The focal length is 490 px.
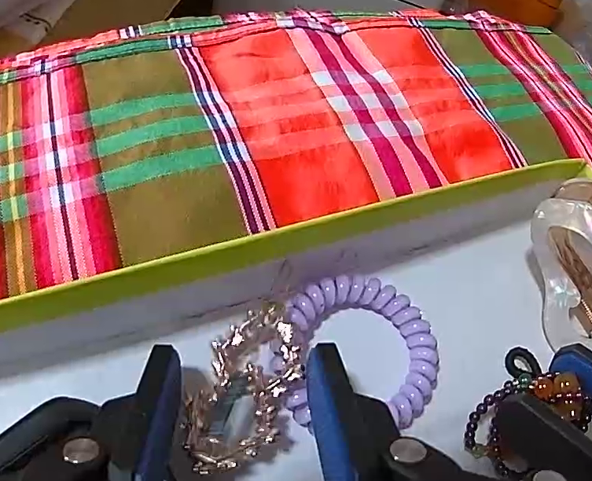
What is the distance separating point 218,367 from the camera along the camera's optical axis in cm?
12.8

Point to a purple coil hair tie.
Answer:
[406, 331]

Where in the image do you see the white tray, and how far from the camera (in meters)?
(108, 291), 0.109 meters

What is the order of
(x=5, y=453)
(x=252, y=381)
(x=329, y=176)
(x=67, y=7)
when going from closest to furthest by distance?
(x=5, y=453), (x=252, y=381), (x=329, y=176), (x=67, y=7)

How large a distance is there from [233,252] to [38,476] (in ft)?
0.24

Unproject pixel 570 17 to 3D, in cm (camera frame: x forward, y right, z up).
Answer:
(95.4, 68.6, 53.2)

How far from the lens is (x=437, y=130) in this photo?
20.6 cm

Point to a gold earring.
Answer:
[245, 402]

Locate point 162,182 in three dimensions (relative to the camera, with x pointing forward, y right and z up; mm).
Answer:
(154, -44, 19)

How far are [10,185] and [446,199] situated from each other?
144 millimetres

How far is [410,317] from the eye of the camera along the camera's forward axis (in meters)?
0.15

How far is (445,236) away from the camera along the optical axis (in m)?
0.17

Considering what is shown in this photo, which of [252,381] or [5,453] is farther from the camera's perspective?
[252,381]

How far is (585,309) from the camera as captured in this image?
16.0cm

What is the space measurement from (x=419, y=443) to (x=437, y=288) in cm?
8.7

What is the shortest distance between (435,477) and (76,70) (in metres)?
0.19

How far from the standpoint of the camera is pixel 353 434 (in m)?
0.09

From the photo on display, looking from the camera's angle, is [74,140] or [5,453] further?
[74,140]

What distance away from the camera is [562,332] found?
16.2 cm

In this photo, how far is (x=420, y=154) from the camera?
0.19 meters
